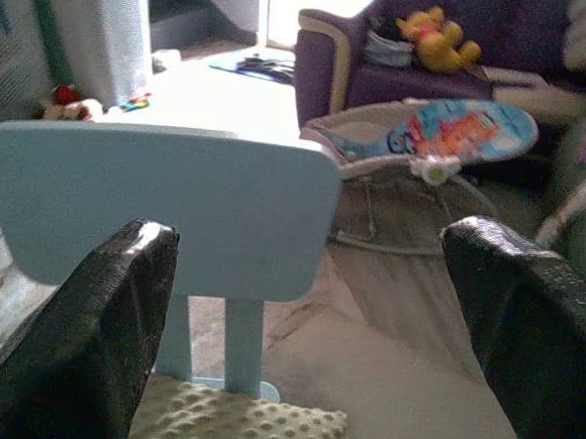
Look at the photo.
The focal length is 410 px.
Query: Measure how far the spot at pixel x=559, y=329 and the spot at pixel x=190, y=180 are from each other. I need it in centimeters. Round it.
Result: ~36 cm
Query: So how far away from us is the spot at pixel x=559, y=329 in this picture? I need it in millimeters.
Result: ~65 mm
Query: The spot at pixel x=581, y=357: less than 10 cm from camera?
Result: yes
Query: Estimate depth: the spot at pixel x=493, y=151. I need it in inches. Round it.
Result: ~40 in
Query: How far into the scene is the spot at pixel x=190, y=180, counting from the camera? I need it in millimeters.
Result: ~393 mm
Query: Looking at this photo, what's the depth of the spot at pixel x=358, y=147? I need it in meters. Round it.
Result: ~1.27 m
